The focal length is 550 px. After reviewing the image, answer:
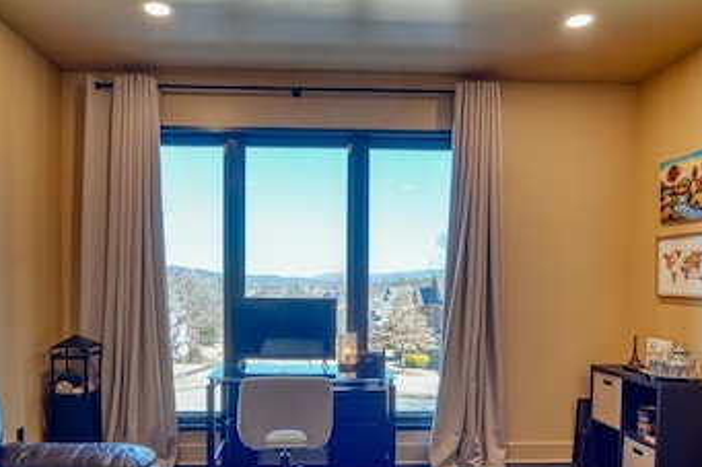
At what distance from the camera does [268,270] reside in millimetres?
4212

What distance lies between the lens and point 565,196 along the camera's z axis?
4340mm

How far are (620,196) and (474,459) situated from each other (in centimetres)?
228

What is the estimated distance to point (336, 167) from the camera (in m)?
4.35

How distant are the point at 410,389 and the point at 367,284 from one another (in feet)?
2.94

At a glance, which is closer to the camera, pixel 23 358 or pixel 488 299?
pixel 23 358

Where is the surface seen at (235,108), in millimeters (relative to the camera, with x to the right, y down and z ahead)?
(-857, -893, 4169)

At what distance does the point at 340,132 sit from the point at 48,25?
6.53 feet

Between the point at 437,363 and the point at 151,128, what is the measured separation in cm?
273

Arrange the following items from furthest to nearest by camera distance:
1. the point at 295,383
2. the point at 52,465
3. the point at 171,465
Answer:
1. the point at 171,465
2. the point at 295,383
3. the point at 52,465

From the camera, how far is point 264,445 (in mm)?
3157

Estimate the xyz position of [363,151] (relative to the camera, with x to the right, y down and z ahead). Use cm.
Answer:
(8, -60, 432)

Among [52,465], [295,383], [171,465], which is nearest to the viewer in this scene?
[52,465]

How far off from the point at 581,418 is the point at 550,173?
1850mm

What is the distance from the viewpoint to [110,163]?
12.8ft

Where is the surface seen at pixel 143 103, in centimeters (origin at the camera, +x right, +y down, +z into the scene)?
(-146, -88, 394)

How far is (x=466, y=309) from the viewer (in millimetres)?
4028

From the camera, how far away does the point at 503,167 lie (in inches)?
169

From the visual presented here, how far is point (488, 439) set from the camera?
3970 mm

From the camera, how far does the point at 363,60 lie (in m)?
4.01

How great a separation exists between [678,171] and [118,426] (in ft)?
13.8

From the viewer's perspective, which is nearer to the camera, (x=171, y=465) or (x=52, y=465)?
(x=52, y=465)

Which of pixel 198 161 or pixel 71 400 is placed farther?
pixel 198 161
